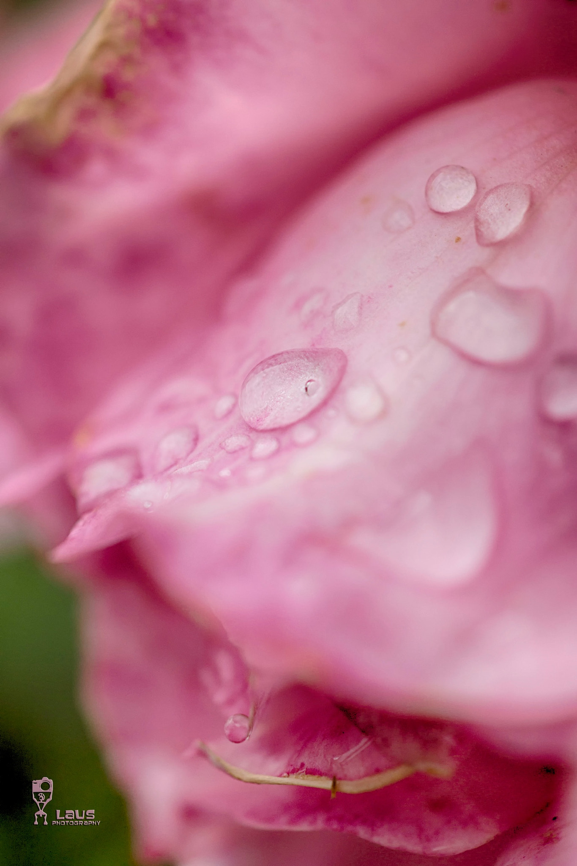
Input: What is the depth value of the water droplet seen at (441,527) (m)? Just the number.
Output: 0.07
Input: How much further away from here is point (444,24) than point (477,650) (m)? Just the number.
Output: 0.02
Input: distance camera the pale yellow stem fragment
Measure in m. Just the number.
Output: 0.08
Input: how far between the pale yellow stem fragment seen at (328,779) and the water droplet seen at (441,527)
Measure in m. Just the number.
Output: 0.02
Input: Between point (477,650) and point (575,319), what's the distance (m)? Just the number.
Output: 0.02
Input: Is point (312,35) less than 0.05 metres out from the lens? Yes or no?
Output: No.
